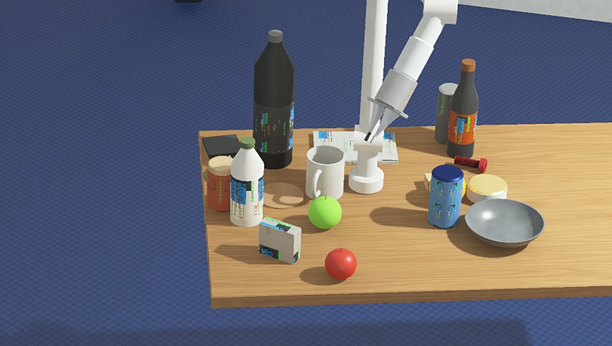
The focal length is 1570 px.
1. How far away does the point at (268,100) sit from the point where this was shot? Tell me briefly.
About 3.35 m.
2. The can located at (486,187): less than 6 m from camera?
Yes
3. What's the depth of the box located at (279,240) in this frame? Answer in a sentence.
The depth is 3.12 m.
